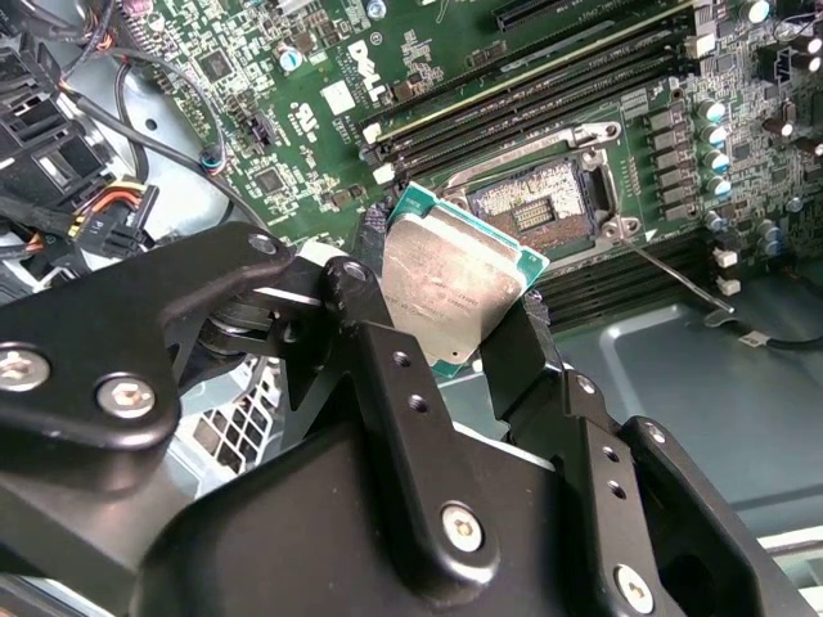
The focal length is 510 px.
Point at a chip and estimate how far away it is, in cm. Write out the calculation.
Location: (458, 277)
Opposite edges: (387, 222), (500, 322)
Apparent span = √((500 − 387)² + (322 − 222)²) = 151 px
Physical span ≈ 4.5 cm
Distance from the camera = focal length × physical span ÷ apparent span = 510 × 4.5 ÷ 151 = 15.2 cm
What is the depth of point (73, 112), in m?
0.22
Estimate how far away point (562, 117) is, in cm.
24.3
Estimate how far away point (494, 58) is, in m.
0.23
